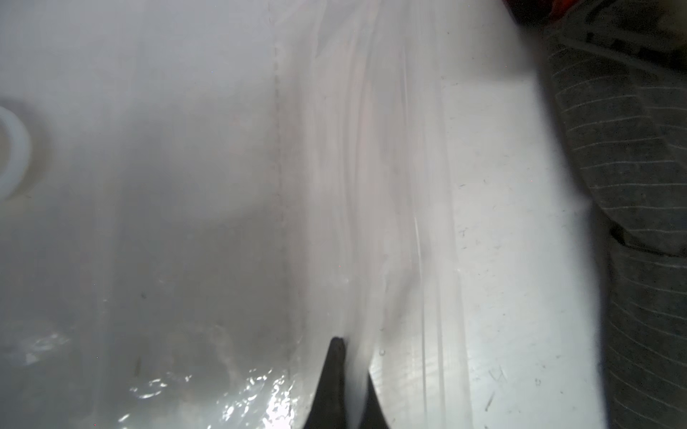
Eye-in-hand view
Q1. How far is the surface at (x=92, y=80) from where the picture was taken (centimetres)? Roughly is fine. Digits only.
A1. 14

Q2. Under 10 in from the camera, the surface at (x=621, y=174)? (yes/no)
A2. Yes

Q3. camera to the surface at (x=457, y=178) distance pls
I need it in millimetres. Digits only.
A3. 149

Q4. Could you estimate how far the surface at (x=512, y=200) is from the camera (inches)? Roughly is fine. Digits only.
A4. 6

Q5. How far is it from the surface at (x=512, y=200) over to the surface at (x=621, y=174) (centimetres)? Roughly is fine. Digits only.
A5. 5

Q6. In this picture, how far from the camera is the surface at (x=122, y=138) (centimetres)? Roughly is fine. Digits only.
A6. 13

